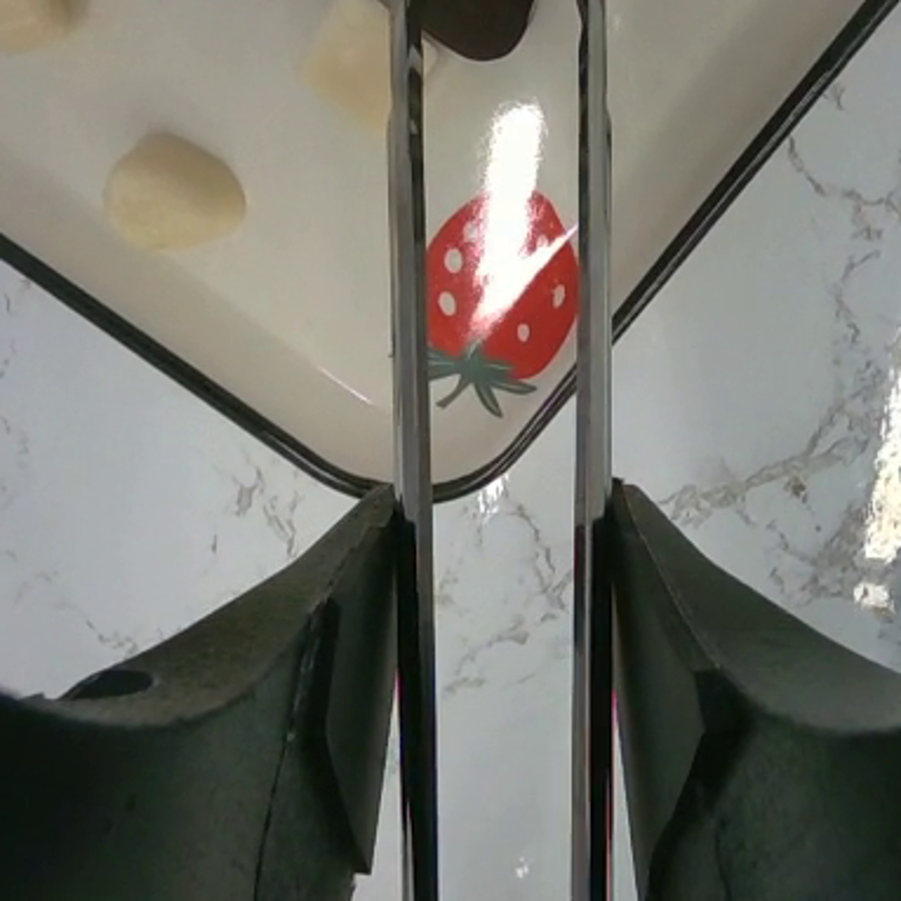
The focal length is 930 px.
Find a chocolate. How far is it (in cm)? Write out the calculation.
Pixel: (175, 194)
Opposite edges: (130, 242), (216, 155)
Apparent size = √((216 - 130)² + (242 - 155)²) = 122 px
True size ≈ 3.3 cm
Distance = focal length · true size / apparent size = 930 · 3.3 / 122 = 25.2 cm
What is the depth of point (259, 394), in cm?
26.4
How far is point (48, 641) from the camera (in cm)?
32.7
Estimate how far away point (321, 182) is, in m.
0.244
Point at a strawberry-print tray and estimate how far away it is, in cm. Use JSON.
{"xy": [290, 318], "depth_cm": 26.1}
